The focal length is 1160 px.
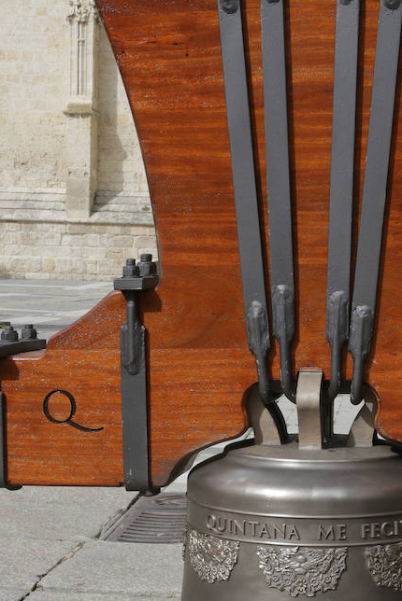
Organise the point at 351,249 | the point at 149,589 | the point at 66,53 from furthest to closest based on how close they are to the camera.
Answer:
the point at 66,53 > the point at 149,589 > the point at 351,249

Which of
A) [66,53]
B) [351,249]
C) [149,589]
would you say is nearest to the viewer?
[351,249]

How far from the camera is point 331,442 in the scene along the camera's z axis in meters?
2.48

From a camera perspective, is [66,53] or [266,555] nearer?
[266,555]

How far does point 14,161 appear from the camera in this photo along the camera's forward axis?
124 ft

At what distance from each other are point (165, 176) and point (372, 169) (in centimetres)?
41

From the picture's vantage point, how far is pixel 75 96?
119ft

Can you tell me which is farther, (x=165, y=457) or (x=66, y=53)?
(x=66, y=53)

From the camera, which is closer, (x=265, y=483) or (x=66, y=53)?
(x=265, y=483)

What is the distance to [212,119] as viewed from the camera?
2284 millimetres

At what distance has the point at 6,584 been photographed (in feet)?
15.2

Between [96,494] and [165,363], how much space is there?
13.7ft

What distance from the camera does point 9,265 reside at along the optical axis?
3649 cm

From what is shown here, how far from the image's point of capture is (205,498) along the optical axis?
243 centimetres

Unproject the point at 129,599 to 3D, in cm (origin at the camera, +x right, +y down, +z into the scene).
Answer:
(-28, 117, 446)

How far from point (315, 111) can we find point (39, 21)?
120 feet

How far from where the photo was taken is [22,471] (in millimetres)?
2451

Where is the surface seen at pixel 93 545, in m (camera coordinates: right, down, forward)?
(-0.49, 1.12, 5.27)

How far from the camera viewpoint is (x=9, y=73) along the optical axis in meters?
37.8

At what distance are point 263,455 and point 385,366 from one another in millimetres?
333

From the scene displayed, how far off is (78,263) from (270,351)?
33981 millimetres

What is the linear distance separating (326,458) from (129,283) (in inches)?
21.1

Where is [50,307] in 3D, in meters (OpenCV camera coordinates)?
(-2.67, 0.14, 21.02)
